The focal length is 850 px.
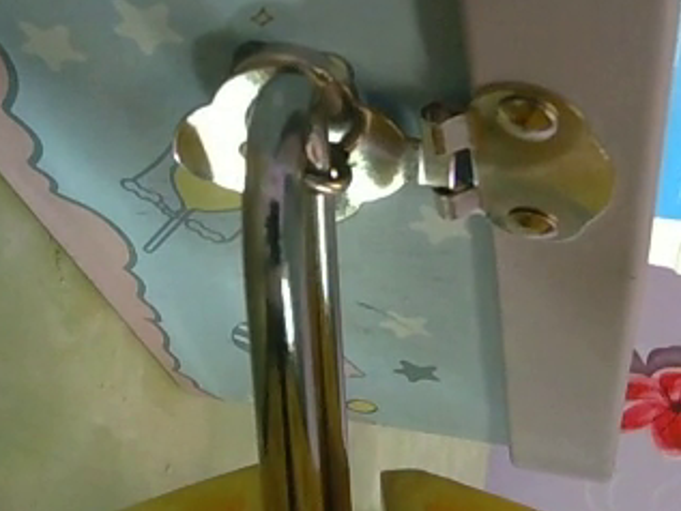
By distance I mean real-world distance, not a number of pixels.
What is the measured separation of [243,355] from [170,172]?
0.049m

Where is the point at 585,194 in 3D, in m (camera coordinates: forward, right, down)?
(0.072, 0.021, -0.005)

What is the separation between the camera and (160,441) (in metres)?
0.150

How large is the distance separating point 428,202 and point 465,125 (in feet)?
0.054

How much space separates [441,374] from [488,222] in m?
0.047

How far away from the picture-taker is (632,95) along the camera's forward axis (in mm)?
63

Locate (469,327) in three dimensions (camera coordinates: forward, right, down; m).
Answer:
(0.106, 0.016, 0.009)

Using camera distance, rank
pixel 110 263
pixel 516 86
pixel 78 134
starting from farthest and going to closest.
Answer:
pixel 110 263 > pixel 78 134 > pixel 516 86

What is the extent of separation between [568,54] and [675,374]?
2.208 feet

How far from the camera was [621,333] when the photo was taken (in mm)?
96

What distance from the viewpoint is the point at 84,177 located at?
0.095m

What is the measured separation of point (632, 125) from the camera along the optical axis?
6.6 centimetres

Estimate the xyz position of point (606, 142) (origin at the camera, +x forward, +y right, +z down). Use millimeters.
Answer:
(68, 21, -9)

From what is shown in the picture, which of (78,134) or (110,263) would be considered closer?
(78,134)

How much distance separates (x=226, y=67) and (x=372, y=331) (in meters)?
0.051

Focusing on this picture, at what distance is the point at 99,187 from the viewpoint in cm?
9.7

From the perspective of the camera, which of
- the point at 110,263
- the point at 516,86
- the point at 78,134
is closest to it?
the point at 516,86

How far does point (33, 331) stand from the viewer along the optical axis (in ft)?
0.370

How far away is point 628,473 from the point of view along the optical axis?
0.659 meters

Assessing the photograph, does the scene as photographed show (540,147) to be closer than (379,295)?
Yes

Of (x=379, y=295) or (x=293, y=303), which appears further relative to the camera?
(x=379, y=295)

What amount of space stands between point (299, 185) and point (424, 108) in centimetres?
1.3

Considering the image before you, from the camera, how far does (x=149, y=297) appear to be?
12.1 centimetres
